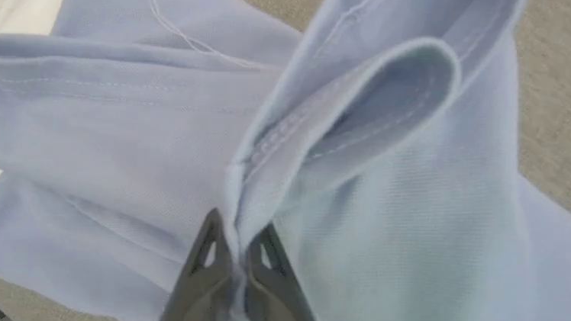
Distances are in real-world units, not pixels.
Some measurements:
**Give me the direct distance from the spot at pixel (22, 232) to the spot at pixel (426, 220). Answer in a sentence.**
The direct distance between the spot at pixel (22, 232) and the spot at pixel (426, 220) works out to 18.9 cm.

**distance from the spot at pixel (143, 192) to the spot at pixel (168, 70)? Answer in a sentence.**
The estimated distance from the spot at pixel (168, 70) to the spot at pixel (143, 192) is 5.6 cm.

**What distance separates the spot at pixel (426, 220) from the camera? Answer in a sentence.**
The estimated depth of the spot at pixel (426, 220) from the camera is 15.2 cm.

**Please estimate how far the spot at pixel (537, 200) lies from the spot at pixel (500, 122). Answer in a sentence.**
The distance from the spot at pixel (537, 200) to the spot at pixel (500, 122) is 3.4 cm.

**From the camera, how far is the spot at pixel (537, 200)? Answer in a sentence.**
The camera sees the spot at pixel (537, 200) at a depth of 16.0 cm.

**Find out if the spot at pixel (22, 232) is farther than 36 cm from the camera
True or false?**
false

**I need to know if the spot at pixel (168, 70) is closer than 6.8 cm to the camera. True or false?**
false

